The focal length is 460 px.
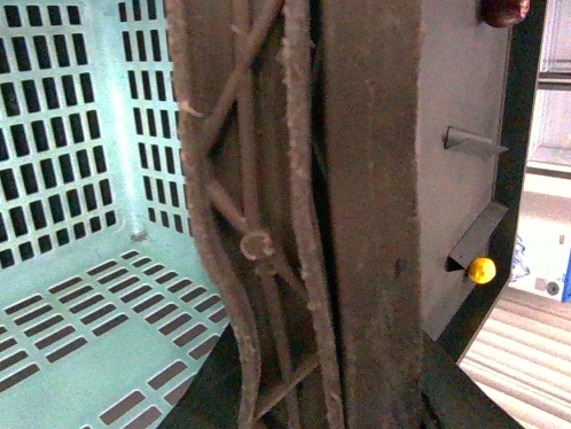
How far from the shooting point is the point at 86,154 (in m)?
0.333

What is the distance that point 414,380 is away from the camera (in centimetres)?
7.3

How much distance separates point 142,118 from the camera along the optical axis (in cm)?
33.5

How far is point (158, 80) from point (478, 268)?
1147mm

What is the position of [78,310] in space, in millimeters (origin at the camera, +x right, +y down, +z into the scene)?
(-140, 65, 306)

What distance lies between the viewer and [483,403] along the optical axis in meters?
0.070

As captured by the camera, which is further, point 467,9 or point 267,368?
point 467,9

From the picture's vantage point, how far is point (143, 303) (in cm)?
31.2

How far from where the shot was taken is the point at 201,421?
0.219ft

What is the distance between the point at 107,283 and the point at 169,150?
0.108 metres

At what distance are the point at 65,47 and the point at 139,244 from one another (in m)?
0.160

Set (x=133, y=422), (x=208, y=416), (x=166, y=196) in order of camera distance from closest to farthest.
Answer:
1. (x=208, y=416)
2. (x=133, y=422)
3. (x=166, y=196)

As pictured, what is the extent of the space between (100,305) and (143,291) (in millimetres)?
30

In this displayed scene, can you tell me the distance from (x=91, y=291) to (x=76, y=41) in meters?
0.175

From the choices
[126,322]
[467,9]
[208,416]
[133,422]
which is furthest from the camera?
[467,9]

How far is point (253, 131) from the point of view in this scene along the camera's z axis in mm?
72

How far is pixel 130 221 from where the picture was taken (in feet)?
1.220

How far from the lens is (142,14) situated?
297 millimetres

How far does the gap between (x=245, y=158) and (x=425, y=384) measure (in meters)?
0.046

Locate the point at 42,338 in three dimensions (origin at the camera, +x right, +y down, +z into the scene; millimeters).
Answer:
(-152, 78, 282)

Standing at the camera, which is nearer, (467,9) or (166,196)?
(166,196)

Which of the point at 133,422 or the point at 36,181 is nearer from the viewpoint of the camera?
the point at 133,422

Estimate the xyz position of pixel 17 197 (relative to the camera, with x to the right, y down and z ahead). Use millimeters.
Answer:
(-182, -11, 303)
